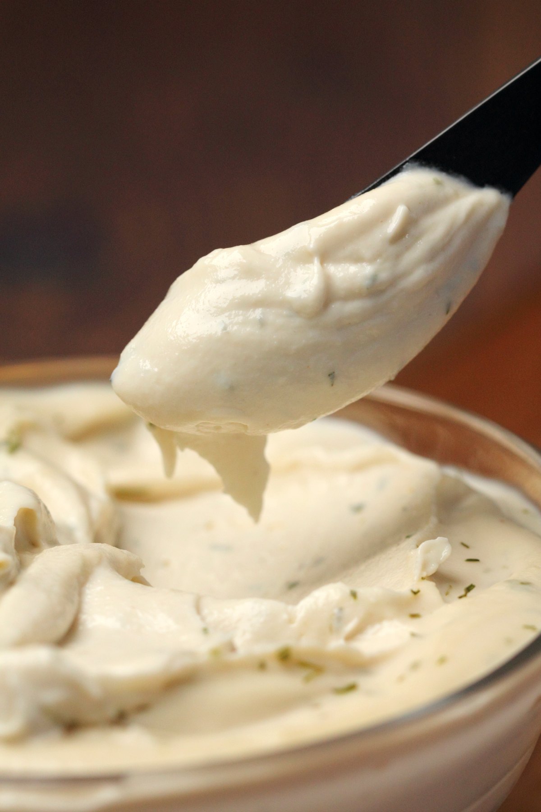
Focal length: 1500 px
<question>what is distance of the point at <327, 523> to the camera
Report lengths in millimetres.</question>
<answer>273 millimeters.</answer>
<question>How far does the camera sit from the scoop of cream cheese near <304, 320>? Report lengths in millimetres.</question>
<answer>229 millimeters.</answer>
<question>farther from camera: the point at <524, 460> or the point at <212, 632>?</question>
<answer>The point at <524, 460>.</answer>
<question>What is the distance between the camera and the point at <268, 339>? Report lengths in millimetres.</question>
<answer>230 millimeters.</answer>
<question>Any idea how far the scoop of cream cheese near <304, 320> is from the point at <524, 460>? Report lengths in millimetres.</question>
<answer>63 millimeters.</answer>
